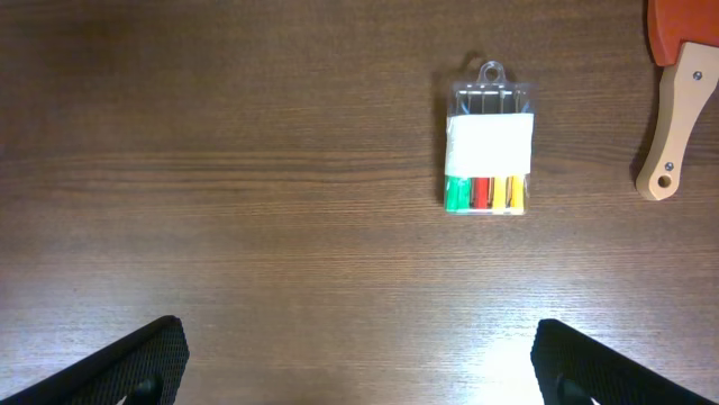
To be in line with the wooden handle at <690, 78>, the fingertips should slide 27.4 cm to the right.
The end-effector-frame vertical offset from the gripper line to the wooden handle at <690, 78> comes out to 4.0 cm up.
To be level with the wooden handle at <690, 78>, the gripper must still advance 24.4 cm.
